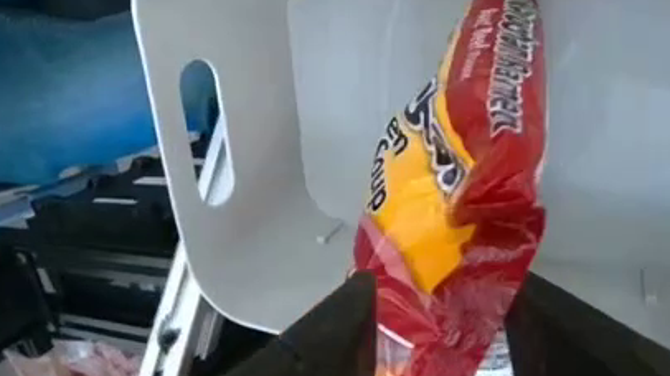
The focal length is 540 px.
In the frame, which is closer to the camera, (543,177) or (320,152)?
(543,177)

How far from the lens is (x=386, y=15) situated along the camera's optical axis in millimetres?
216

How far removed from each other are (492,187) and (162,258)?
0.902 ft

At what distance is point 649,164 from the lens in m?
0.188

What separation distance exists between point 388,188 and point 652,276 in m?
0.143

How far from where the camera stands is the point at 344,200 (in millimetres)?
262

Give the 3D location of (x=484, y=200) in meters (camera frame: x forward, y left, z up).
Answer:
(0.097, -0.028, -0.002)

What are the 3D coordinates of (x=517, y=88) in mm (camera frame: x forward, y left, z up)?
(116, -41, 22)

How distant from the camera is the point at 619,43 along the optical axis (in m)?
0.179

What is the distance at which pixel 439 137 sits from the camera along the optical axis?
11.2cm

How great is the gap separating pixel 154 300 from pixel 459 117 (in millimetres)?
298

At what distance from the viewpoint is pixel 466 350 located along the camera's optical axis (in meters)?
0.099

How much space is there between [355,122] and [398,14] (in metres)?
0.052

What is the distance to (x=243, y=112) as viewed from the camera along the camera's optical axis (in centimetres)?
22.6

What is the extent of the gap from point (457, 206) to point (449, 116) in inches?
0.96

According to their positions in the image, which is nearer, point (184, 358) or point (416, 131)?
point (416, 131)

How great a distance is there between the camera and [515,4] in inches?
5.88

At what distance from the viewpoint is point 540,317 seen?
82mm

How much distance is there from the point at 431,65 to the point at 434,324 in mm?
140

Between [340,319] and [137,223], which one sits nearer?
[340,319]

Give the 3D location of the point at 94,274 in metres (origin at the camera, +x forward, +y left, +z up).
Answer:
(0.377, 0.161, -0.059)

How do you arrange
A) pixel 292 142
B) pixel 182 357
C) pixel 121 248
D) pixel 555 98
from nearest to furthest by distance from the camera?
pixel 555 98 < pixel 182 357 < pixel 292 142 < pixel 121 248

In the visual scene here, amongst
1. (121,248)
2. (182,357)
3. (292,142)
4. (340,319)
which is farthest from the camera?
(121,248)
